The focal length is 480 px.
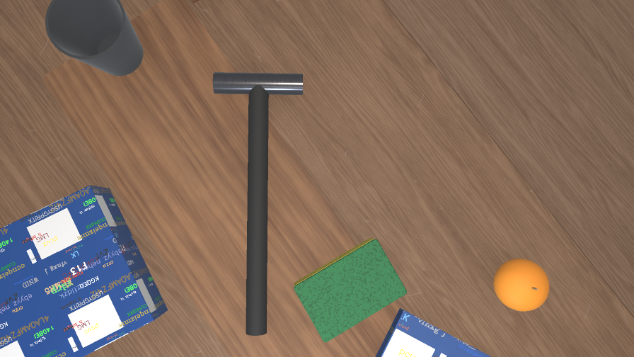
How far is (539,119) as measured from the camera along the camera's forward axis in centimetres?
128.0

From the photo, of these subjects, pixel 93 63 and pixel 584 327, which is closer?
pixel 93 63

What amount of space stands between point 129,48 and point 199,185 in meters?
0.178

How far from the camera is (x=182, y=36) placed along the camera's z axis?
610 millimetres

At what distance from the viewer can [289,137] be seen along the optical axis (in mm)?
607

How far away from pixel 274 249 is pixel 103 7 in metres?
0.347

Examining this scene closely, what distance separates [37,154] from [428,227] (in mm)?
498

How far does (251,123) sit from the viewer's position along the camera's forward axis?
22.89 inches

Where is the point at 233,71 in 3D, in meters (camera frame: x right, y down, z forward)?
(-0.108, -0.138, 0.609)

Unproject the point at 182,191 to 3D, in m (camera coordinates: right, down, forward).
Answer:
(-0.168, 0.016, 0.594)

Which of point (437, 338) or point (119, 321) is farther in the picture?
point (437, 338)

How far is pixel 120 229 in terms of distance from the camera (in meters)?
0.559

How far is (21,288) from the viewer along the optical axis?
520mm

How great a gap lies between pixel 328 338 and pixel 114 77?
0.416m

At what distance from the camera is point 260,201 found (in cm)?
57.2

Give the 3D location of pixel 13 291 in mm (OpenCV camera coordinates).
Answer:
(-332, 123, 519)

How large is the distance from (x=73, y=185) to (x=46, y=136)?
2.79 inches

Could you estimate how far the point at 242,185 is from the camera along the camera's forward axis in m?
0.598

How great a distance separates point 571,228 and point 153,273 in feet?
3.627

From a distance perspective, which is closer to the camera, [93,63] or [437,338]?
[93,63]

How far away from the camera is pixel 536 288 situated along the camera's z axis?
53.8 cm
